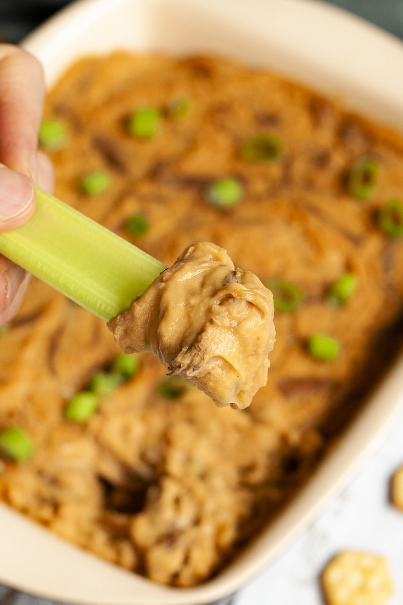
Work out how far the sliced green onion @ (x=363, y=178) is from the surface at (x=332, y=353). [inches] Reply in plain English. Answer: About 2.1in, straight-line.
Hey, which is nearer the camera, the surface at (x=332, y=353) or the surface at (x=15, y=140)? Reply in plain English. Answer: The surface at (x=15, y=140) is nearer the lens.
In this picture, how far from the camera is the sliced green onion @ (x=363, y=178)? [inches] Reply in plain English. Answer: Around 9.7in.
